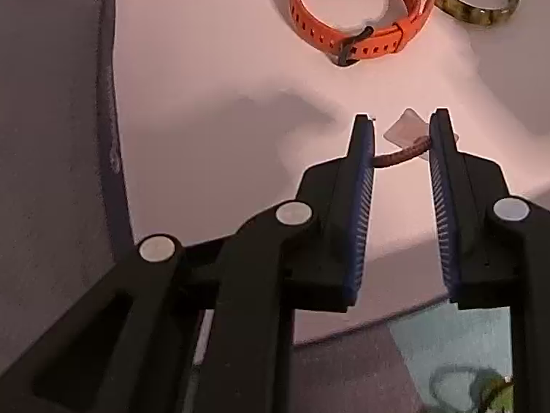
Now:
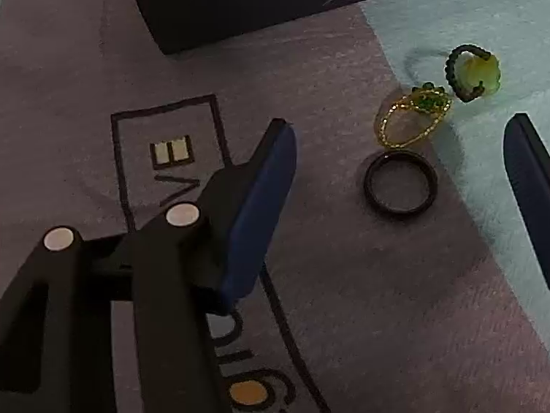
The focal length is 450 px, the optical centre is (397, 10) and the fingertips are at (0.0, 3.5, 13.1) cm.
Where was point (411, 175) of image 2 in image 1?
out of view
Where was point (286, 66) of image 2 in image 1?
[311, 389]
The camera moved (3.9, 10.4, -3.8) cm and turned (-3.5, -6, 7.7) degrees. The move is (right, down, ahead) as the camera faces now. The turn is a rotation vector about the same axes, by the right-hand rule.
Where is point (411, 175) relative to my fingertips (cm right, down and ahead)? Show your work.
In image 1: out of view, so can't triangulate
Depth by eye ≈ 13.4 cm
Right of the camera ≈ 0.4 cm
Down from the camera ≈ 5.2 cm
From the fingertips = (right, down, depth) − fingertips = (0.4, 5.2, 13.4) − (0.0, 3.5, 13.1) = (0.4, 1.7, 0.3) cm
Between the fingers? maybe
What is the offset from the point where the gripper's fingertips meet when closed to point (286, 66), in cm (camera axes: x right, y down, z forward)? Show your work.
In image 1: (311, 389)
Lens distortion: too large to triangulate
Depth by eye ≈ 15.5 cm
Right of the camera = (x − centre x) × depth ÷ focal length = (286 − 397) × 15.5 ÷ 450 = -3.8 cm
Down from the camera = (y − centre y) × depth ÷ focal length = (66 − 10) × 15.5 ÷ 450 = 1.9 cm
From the fingertips = (right, down, depth) − fingertips = (-3.8, 1.9, 15.5) − (0.0, 3.5, 13.1) = (-3.8, -1.6, 2.4) cm
Between the fingers? no
